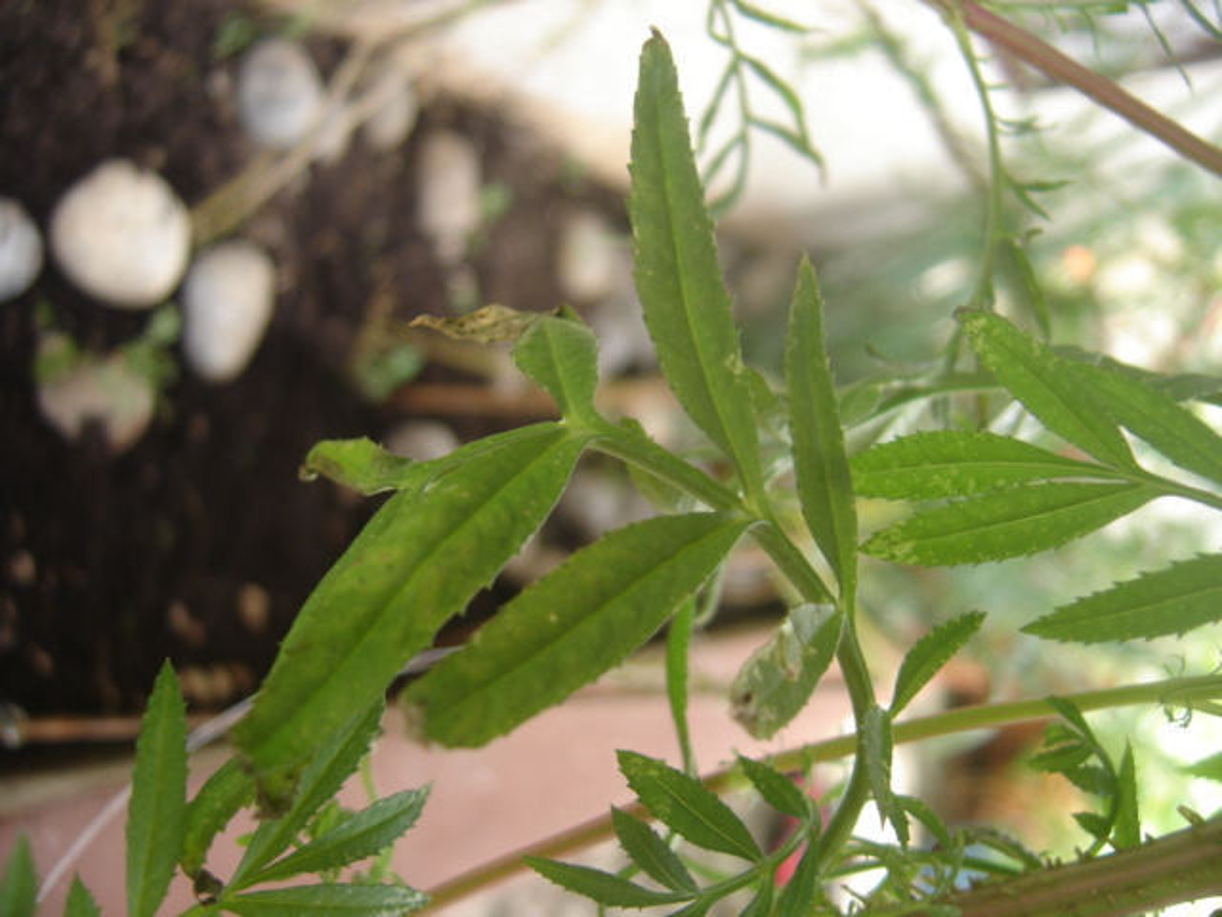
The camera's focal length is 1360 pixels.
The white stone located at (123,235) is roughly 1.8 in across.
